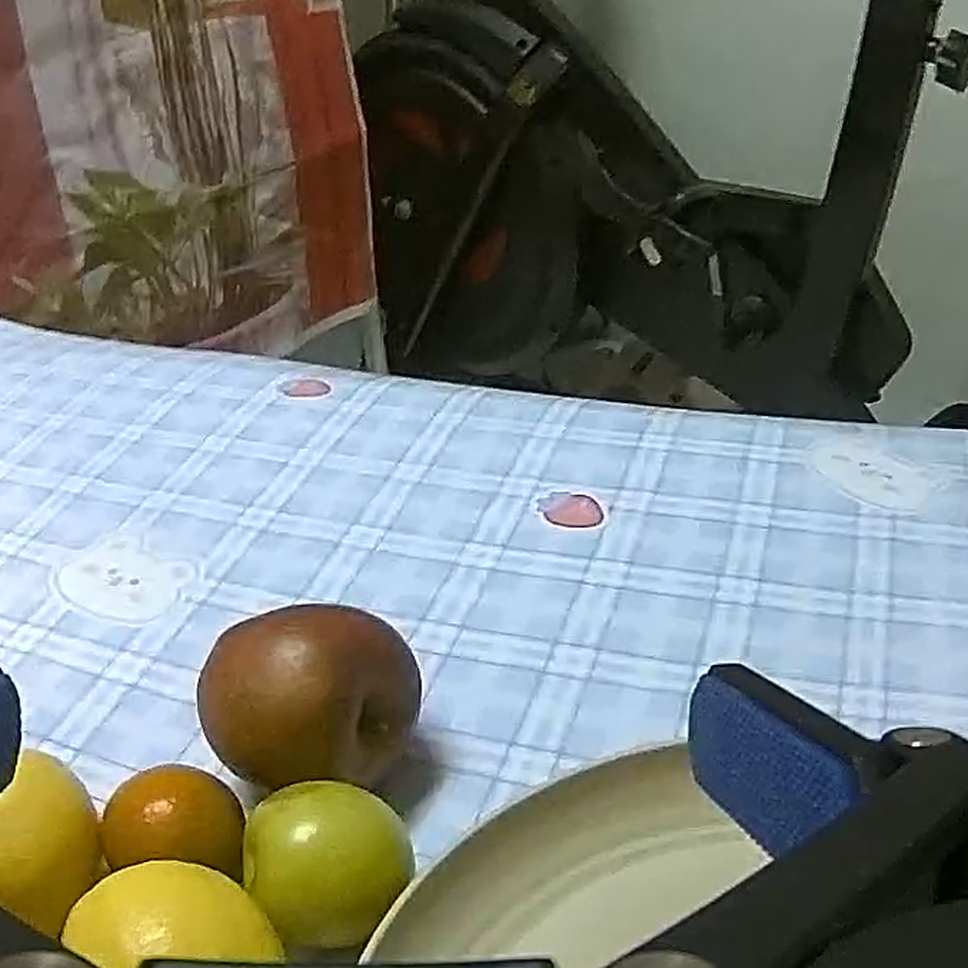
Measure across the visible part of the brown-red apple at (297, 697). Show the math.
Real span ≈ 6.5 cm
Opposite edges: (196, 702), (421, 692)
Span in the image = sqrt((421 - 196)^2 + (702 - 692)^2) = 225 px
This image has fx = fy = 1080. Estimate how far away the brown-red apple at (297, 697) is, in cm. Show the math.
Depth = focal length * real span / span in the image = 1080 * 6.5 / 225 = 31.2 cm
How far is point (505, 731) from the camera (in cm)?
32.7
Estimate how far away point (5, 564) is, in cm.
44.4
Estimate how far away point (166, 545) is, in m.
0.442
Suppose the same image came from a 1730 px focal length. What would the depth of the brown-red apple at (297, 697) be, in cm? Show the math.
Depth = focal length * real span / span in the image = 1730 * 6.5 / 225 = 50.0 cm
